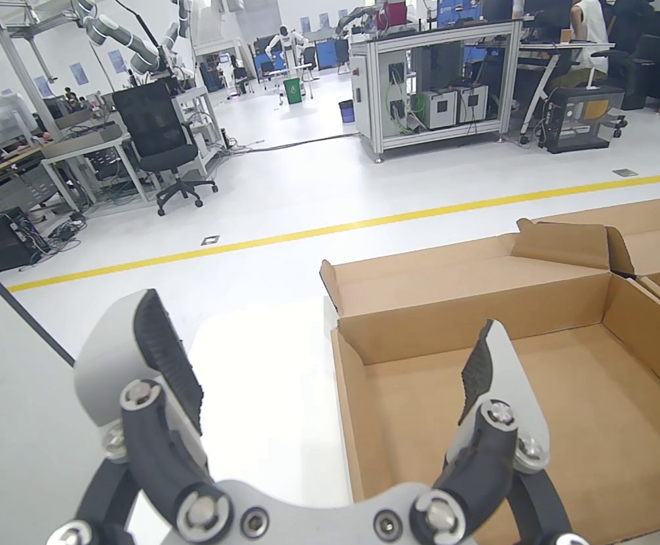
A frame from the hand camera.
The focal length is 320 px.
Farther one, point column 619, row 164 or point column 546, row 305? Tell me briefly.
Point column 619, row 164 is more distant.
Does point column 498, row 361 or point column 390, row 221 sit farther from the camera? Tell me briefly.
It would be point column 390, row 221.
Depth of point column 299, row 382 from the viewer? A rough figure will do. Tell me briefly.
Looks like 0.4 m.
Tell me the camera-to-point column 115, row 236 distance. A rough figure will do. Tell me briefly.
That's 2.6 m.
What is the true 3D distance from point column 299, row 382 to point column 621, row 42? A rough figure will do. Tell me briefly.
Roughly 4.1 m.
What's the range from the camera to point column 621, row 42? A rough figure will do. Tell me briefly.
That's 2.7 m.
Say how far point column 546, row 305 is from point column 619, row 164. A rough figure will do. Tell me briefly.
Close to 2.9 m.
